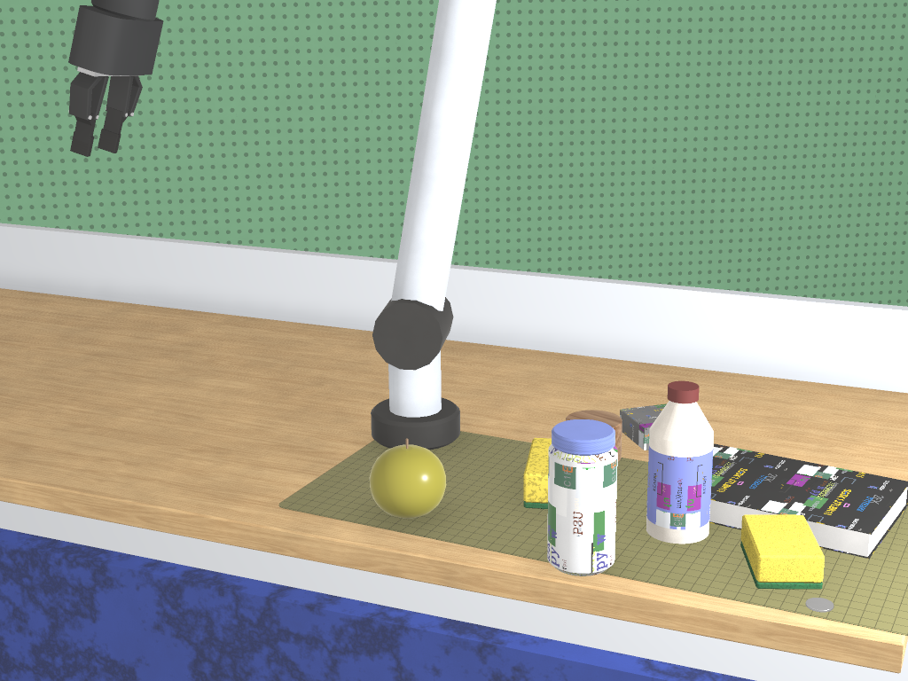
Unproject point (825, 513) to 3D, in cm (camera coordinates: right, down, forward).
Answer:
(36.3, 16.9, 131.5)

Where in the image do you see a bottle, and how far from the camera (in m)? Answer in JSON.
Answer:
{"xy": [680, 469], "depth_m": 1.291}

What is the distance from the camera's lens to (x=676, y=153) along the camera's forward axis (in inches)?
152.23

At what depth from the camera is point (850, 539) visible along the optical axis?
128.5cm

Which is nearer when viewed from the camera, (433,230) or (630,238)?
(433,230)

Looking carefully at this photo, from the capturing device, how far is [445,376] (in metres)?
1.819

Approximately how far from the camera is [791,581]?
1218mm

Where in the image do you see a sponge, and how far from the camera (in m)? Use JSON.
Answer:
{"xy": [782, 551], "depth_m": 1.219}

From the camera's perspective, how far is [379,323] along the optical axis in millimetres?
1522

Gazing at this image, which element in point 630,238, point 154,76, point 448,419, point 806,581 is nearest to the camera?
point 806,581

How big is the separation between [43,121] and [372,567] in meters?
2.587

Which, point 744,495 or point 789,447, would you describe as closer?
point 744,495

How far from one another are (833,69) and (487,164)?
41.02 inches

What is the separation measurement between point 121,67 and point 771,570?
34.57 inches

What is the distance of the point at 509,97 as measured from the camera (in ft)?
12.284

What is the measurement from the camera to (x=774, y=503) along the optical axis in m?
1.340

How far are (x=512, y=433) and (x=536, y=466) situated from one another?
0.206m

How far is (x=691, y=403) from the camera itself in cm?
129.2

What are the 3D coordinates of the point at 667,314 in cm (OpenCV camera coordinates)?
(29.2, -3.6, 184.0)
